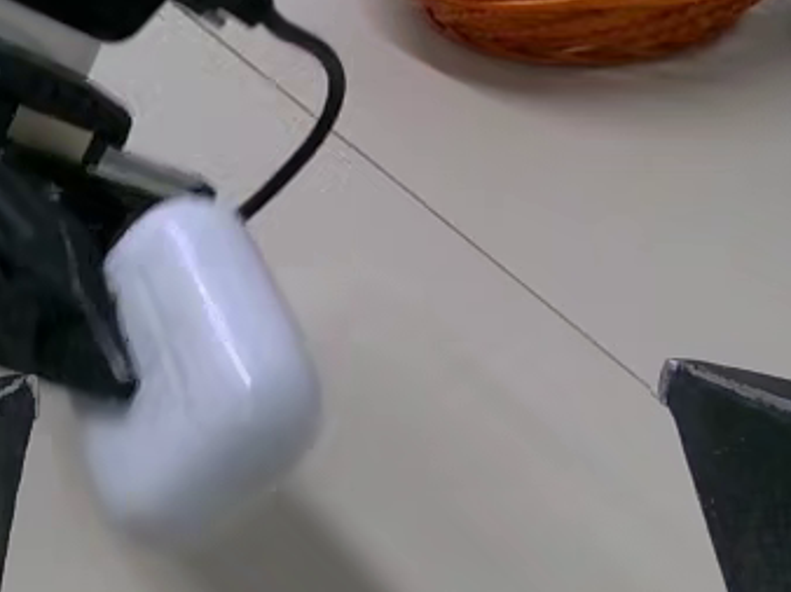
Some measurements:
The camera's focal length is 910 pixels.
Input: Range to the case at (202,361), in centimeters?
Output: 13.4 cm
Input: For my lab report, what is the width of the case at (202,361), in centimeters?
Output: 3.7 cm
